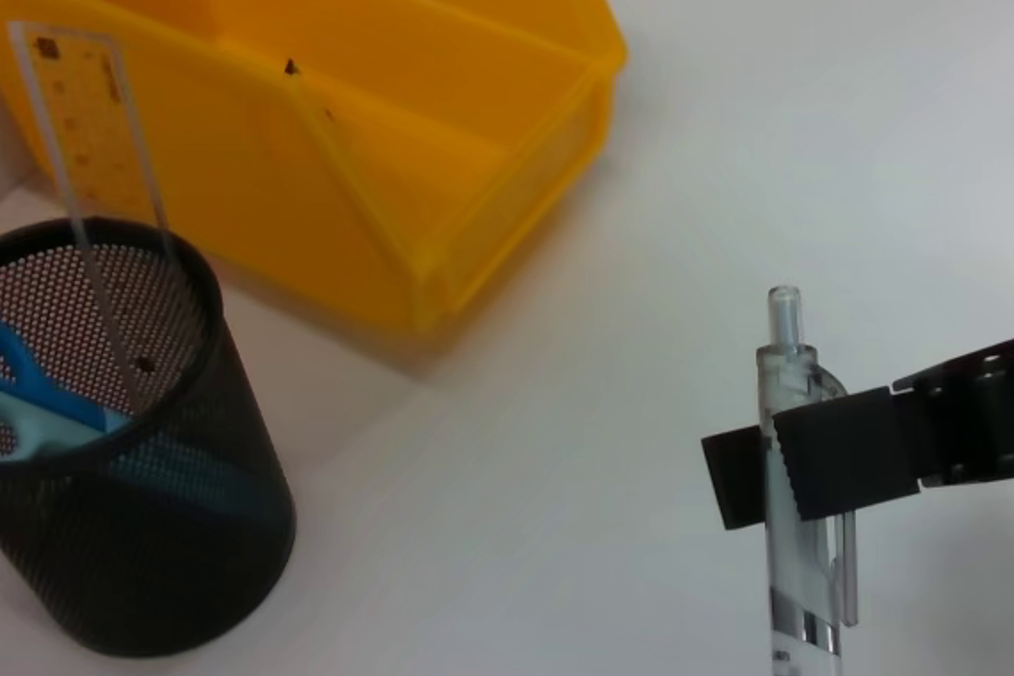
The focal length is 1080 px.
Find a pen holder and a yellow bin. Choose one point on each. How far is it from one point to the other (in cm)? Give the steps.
Pen holder: pixel (148, 532), depth ≈ 27.8 cm
Yellow bin: pixel (406, 139), depth ≈ 46.4 cm
Gap in the image plane ≈ 14.6 cm
Depth gap = 46.4 - 27.8 = 18.6 cm
Total distance = √(gap in the image plane² + depth gap²) = √(14.6² + 18.6²) = 23.6 cm
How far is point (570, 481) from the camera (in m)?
0.36
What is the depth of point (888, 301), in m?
0.41
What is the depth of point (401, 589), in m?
0.33
